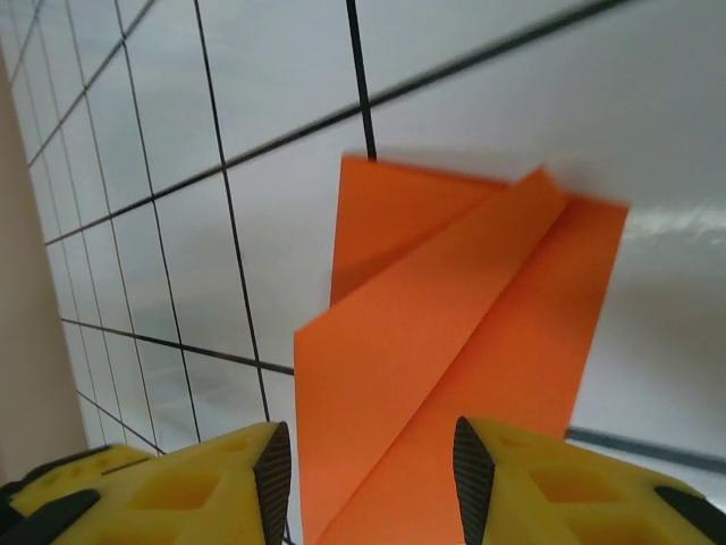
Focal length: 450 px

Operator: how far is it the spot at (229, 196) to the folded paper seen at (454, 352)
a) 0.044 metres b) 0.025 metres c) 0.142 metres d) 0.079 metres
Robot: c
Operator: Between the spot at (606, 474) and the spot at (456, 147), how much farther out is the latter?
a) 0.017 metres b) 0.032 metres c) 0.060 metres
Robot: c
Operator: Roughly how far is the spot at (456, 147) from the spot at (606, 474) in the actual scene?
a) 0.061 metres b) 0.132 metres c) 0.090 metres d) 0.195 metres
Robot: c
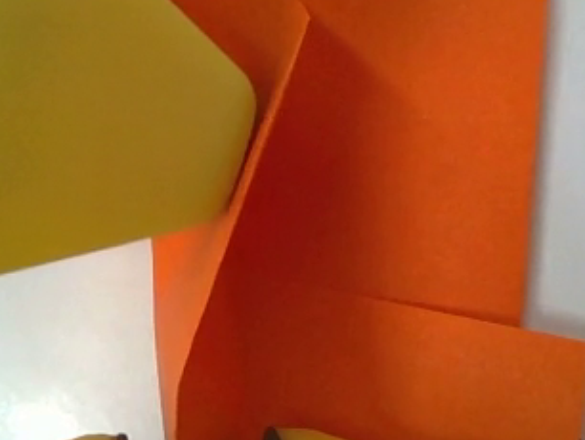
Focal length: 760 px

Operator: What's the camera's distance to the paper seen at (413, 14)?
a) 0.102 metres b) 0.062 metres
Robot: a
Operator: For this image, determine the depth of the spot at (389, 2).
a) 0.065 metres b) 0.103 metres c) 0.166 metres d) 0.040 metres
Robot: b
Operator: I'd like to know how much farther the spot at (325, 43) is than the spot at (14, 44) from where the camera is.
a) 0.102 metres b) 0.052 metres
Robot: b
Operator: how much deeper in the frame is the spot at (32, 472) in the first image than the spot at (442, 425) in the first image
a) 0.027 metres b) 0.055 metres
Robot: b
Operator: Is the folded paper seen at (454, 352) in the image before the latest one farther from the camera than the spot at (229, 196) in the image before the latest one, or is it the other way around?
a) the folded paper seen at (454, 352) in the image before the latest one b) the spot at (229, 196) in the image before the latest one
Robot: b
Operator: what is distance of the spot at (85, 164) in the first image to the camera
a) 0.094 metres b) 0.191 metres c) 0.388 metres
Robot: c
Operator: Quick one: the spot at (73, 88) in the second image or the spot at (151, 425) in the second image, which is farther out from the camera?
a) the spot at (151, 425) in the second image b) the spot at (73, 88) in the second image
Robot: a
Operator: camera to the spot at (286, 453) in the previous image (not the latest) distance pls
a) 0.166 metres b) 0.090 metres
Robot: b
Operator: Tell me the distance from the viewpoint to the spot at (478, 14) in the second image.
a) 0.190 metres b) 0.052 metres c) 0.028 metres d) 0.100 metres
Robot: d
